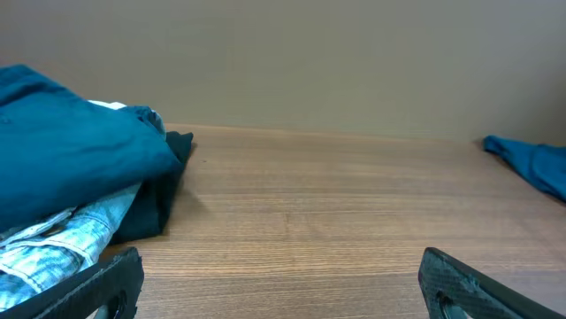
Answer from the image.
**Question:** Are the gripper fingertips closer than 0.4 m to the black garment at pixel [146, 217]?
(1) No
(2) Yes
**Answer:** (2) Yes

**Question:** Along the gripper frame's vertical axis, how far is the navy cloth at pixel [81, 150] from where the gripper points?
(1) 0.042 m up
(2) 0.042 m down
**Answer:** (2) 0.042 m down

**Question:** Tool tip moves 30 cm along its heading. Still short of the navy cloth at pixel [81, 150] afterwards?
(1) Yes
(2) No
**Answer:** (2) No

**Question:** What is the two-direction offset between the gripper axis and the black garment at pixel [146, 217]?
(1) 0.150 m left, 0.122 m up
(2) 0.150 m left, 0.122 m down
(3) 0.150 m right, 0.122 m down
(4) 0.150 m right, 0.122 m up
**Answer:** (2) 0.150 m left, 0.122 m down

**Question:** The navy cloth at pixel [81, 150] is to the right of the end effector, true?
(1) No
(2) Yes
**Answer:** (1) No

